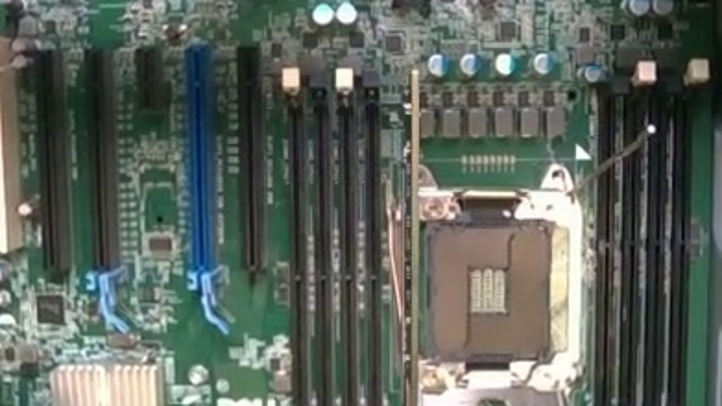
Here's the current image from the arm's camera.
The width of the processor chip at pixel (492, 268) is 5 centimetres.
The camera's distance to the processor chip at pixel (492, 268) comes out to 30 centimetres.
